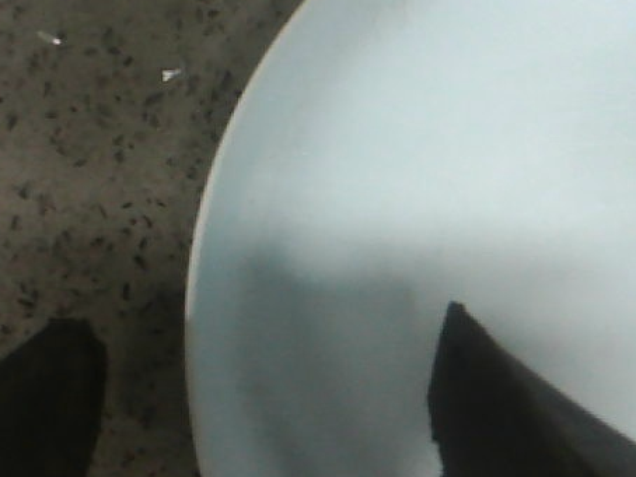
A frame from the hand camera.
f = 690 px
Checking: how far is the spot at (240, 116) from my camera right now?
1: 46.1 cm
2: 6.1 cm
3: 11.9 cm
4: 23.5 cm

3

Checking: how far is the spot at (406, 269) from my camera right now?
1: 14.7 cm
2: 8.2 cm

1

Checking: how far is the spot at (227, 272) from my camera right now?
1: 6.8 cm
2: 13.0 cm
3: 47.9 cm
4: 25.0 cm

2

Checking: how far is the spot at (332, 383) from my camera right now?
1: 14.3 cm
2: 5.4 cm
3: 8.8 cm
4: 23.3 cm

1

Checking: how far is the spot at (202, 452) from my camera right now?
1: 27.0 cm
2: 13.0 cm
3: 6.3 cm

2

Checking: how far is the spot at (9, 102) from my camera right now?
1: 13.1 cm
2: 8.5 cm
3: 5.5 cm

1

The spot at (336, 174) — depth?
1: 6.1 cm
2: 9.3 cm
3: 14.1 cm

3

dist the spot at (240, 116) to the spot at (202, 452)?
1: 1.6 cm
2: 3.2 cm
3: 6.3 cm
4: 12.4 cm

3

